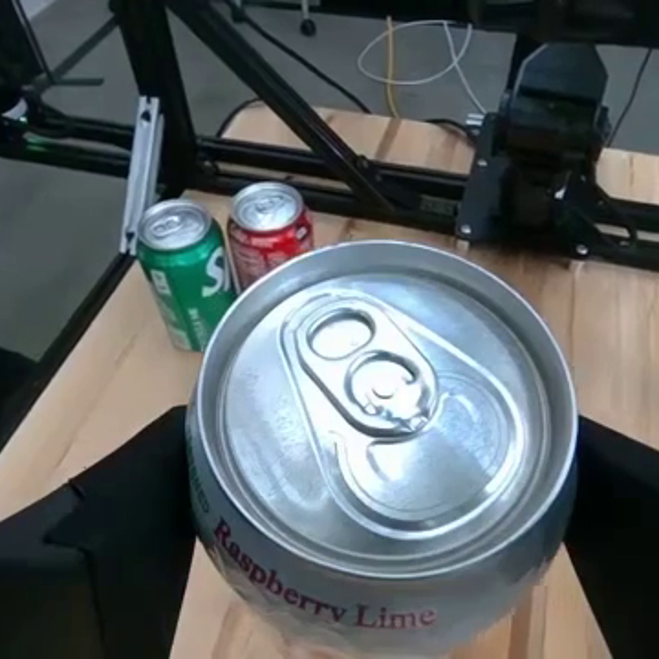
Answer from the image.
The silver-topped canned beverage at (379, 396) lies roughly 27 mm from the fingertips.
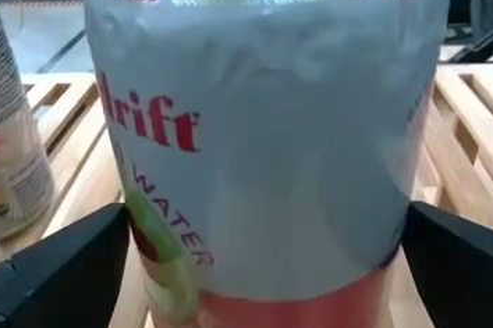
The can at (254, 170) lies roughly 46 mm from the fingertips.
